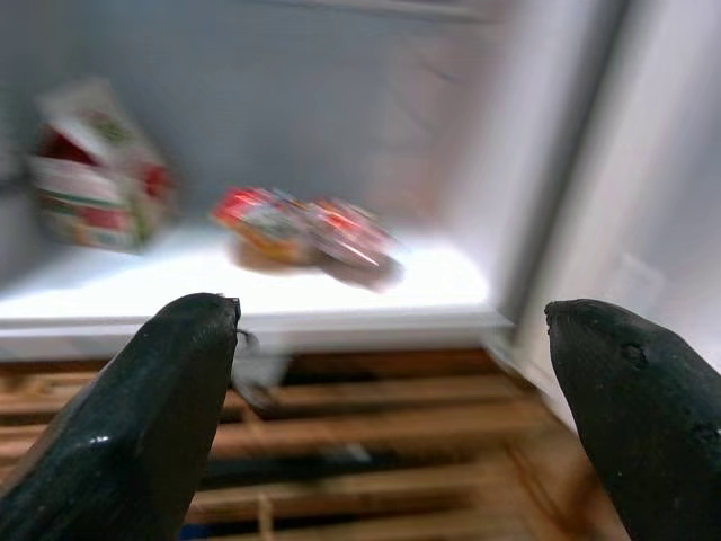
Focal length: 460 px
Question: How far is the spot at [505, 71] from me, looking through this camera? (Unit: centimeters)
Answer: 32.4 cm

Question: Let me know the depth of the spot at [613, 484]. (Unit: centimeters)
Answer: 7.6 cm

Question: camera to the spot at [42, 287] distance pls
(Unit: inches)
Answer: 11.3 in

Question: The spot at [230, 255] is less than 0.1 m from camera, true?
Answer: No

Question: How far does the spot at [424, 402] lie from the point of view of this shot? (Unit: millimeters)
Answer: 304 mm

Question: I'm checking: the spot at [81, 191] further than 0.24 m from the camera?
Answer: Yes

